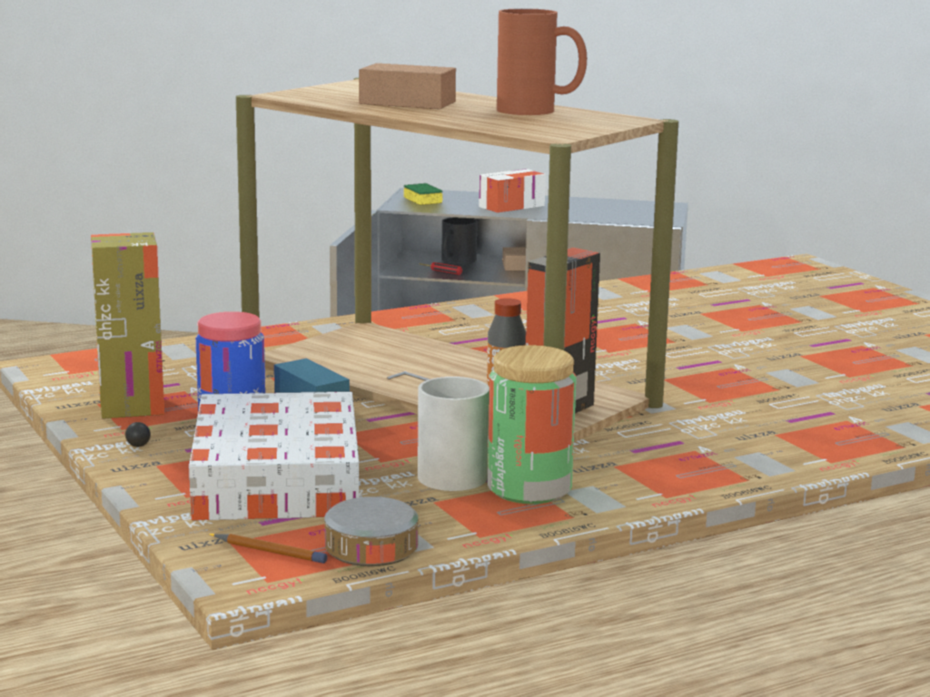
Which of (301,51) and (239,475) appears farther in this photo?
(301,51)

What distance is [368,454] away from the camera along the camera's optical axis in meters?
1.70

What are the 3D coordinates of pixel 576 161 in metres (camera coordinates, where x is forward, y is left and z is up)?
(4.671, -0.323, 0.544)

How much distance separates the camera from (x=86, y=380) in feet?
6.27

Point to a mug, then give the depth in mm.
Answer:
(532, 61), 1759 mm

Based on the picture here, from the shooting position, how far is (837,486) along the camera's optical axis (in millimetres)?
1646

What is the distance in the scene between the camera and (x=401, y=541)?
4.712 ft

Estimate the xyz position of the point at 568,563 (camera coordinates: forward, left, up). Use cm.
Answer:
(150.3, -9.7, -20.0)

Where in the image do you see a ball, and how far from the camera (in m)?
(137,434), 1.691 m

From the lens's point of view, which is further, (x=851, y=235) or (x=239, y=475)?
(x=851, y=235)

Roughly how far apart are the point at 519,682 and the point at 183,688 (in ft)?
2.02

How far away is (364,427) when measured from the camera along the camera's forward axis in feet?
5.83

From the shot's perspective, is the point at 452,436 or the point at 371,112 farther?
the point at 371,112

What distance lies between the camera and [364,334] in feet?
6.78

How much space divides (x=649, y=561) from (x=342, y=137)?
184.6cm

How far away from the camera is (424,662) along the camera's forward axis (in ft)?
9.99

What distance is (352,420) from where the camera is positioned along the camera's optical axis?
5.355 ft

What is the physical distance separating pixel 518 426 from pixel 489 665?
62.23 inches

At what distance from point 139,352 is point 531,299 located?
0.44 m
